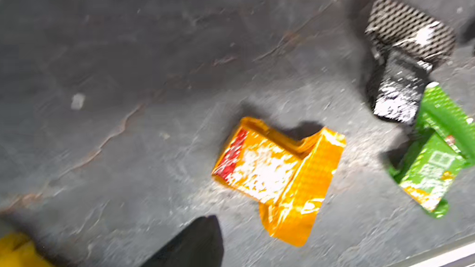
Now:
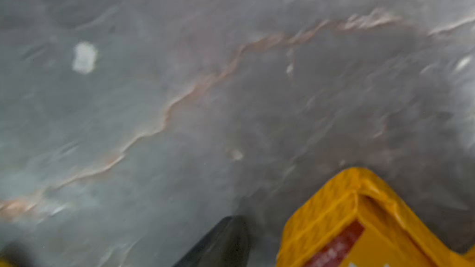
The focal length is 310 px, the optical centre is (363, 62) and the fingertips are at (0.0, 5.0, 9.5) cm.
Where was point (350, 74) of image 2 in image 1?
[219, 85]
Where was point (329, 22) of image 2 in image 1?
[205, 63]
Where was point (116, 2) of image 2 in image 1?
[96, 71]
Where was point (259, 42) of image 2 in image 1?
[173, 77]
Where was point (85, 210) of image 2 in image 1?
[76, 188]
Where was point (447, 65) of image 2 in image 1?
[263, 73]
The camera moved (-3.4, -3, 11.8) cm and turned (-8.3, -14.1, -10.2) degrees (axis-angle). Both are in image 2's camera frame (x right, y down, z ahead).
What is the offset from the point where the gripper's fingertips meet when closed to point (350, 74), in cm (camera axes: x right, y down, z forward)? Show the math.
Same point in image 1: (219, 85)
Lens distortion: small, but non-square pixels can throw off triangulation
Depth: about 8.5 cm
Right of the camera = (x - centre x) * depth / focal length = (350 - 363) * 8.5 / 310 = -0.4 cm
Down from the camera = (y - centre y) * depth / focal length = (74 - 62) * 8.5 / 310 = 0.3 cm
From the fingertips = (right, down, depth) - fingertips = (-0.4, 0.3, 8.5) - (0.0, 5.0, 9.5) = (-0.4, -4.7, -1.0) cm
Would the fingertips close on that exact spot? no
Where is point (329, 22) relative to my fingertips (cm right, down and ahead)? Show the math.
Same point in image 1: (205, 63)
Lens distortion: small
With the camera's turn undone = (205, 63) rotated by (8.3, 14.1, 10.2) degrees = (296, 0)
Parallax in x = 296 - 329 = -33 px
Pixels from centre = 296 - 363 = -67 px
Depth = (focal length * move right - pixels from centre * move ahead) / parallax = (310 * (-3.4) - (-67) * 11.8) / (-33) = (-1054 - (-790.6)) / (-33) = -263.4 / (-33) = 8.0 cm
Right of the camera = (x - centre x) * depth / focal length = (329 - 363) * 8.0 / 310 = -0.9 cm
Down from the camera = (y - centre y) * depth / focal length = (22 - 62) * 8.0 / 310 = -1.0 cm
From the fingertips = (right, down, depth) - fingertips = (-0.9, -1.0, 8.0) - (0.0, 5.0, 9.5) = (-0.9, -6.0, -1.5) cm
Would the fingertips close on that exact spot? no
